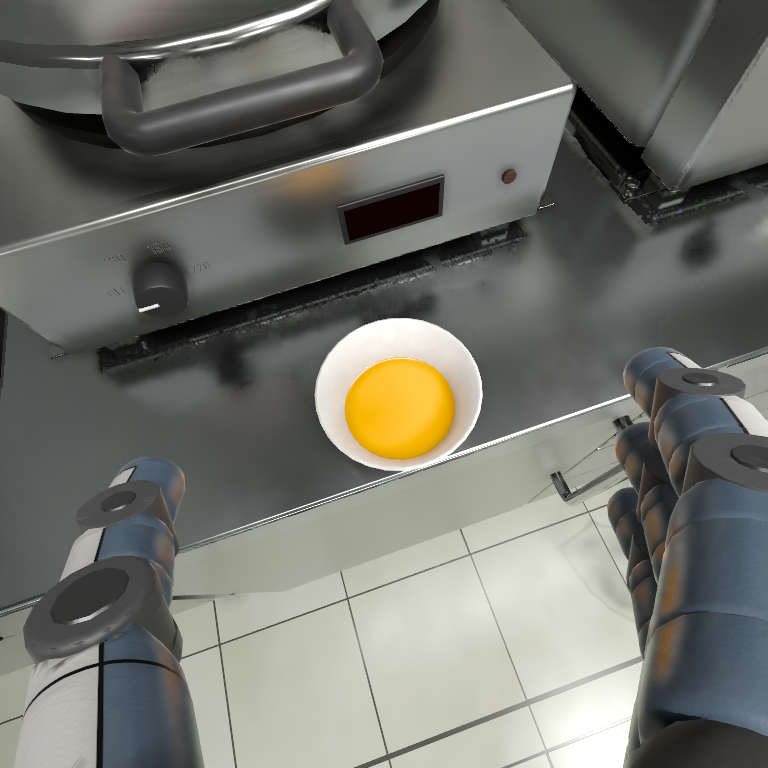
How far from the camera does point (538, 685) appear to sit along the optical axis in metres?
0.893

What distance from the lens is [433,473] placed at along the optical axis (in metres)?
0.316

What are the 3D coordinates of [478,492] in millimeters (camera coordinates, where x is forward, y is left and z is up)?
(540, -118, -136)

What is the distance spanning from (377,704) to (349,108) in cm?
104.9

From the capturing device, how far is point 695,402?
0.283 ft

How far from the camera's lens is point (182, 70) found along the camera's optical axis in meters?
0.224

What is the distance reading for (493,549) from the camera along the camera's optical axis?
1.009 meters

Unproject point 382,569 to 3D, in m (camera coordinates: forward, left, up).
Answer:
(1.009, 0.004, -0.433)

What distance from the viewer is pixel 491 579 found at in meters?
0.983

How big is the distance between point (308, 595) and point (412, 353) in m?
0.880

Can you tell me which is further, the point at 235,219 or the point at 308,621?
the point at 308,621

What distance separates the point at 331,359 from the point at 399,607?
867mm

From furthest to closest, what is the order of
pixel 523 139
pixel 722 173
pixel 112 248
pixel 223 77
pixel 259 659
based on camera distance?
pixel 259 659 > pixel 722 173 > pixel 523 139 > pixel 112 248 > pixel 223 77

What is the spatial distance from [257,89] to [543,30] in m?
0.418

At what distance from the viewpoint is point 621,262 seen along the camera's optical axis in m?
0.357

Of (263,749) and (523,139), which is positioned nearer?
(523,139)

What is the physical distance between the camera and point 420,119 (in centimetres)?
26.8

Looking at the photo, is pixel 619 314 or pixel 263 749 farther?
pixel 263 749

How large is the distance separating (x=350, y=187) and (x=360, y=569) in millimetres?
921

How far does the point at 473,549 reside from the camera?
1.012 metres

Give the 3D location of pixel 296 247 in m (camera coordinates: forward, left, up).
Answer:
(0.314, 0.064, 0.099)

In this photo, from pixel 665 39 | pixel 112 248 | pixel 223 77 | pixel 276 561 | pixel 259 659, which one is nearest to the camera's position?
pixel 223 77

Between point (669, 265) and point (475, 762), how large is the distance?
0.977m
